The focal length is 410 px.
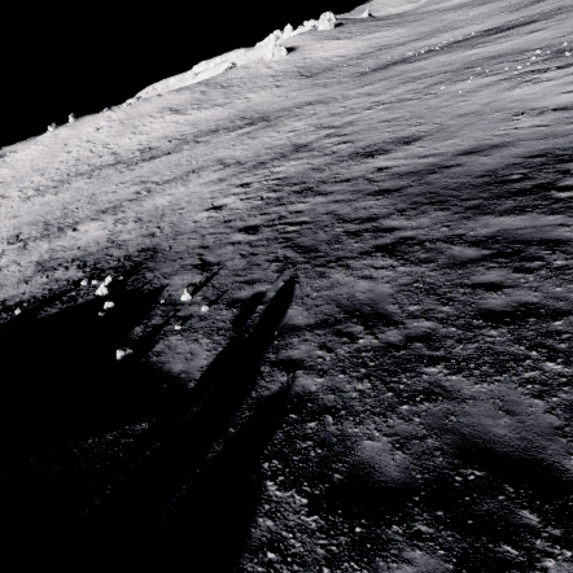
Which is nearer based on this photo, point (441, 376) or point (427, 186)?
point (441, 376)

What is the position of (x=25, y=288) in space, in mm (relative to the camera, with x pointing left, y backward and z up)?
(12283, -19257, -39)

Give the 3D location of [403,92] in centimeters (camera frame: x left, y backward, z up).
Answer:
(-854, -2941, 1418)

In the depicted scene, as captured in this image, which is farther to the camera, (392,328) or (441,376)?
(392,328)

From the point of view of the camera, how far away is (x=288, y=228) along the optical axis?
14.4 metres

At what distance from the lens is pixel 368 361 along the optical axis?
23.2ft

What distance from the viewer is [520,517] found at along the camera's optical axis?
4.29 meters

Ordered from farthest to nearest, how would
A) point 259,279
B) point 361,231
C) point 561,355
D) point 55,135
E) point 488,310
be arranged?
point 55,135 → point 361,231 → point 259,279 → point 488,310 → point 561,355

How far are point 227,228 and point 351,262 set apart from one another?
7.65 m

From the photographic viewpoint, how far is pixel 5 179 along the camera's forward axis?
5502 cm

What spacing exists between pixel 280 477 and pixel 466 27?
203 ft

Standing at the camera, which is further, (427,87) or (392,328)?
(427,87)

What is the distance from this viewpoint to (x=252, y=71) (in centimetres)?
6532

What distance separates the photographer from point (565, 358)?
5940 millimetres

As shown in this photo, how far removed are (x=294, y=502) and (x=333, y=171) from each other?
1647cm

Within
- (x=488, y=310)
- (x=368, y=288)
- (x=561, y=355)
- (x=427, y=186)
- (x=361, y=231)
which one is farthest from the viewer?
(x=427, y=186)

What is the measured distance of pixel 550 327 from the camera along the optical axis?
21.6ft

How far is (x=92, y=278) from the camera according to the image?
16778mm

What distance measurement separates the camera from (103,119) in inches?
2449

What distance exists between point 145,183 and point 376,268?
27376 mm

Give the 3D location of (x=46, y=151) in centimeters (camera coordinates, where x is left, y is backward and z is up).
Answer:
(3575, -5940, 2025)

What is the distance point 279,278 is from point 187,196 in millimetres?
16239

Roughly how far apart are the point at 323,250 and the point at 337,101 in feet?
90.1
